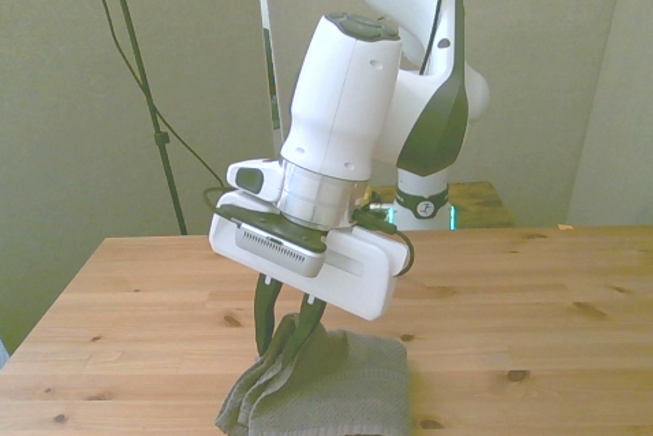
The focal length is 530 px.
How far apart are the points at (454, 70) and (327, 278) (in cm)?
26.3
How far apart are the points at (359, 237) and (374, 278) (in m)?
0.041
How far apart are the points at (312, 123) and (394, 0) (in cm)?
27.6
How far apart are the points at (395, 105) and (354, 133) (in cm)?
8.9
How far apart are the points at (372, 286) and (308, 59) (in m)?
0.210
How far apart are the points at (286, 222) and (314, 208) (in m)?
0.040
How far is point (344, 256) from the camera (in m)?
0.510
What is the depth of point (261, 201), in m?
0.513
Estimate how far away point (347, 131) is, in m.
0.455
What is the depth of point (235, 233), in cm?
54.7
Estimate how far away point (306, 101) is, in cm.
45.5
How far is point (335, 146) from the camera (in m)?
0.462
